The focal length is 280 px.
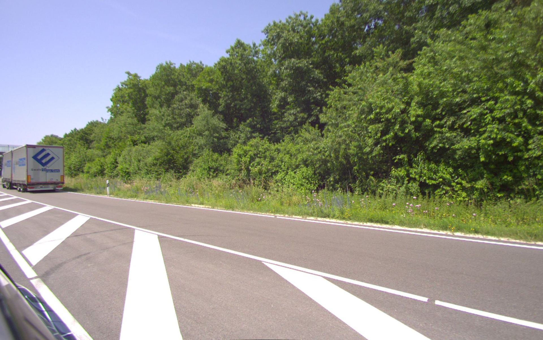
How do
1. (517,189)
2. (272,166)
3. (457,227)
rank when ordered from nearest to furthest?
(457,227) < (517,189) < (272,166)

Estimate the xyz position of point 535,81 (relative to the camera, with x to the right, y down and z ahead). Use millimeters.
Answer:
(8206, -2603, 8622)

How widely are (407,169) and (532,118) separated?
13.3 ft

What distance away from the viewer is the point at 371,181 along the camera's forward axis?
13.0 m

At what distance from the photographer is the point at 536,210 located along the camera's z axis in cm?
745

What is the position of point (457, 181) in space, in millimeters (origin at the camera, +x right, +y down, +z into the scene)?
(7119, 453, 10577)

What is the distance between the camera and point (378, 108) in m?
12.1

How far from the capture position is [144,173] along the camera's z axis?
26.1 metres

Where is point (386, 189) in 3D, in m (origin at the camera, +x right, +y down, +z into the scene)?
(4.98, 0.83, 11.77)

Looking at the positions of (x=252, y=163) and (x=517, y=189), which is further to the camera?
(x=252, y=163)

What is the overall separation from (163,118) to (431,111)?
28947 mm

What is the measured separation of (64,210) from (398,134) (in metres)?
14.4

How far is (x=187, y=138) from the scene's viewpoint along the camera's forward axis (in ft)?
96.6

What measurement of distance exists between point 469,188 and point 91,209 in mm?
15252

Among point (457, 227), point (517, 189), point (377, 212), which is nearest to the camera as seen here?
point (457, 227)

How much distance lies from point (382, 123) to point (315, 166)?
4.02 meters

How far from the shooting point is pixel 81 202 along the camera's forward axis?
1616 cm

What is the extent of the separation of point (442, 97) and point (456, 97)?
50 cm

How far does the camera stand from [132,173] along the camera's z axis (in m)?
27.7

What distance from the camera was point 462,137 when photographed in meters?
10.6

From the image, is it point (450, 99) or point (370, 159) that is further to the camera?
point (370, 159)

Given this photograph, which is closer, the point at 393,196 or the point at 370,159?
the point at 393,196

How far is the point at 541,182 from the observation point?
9.18 m
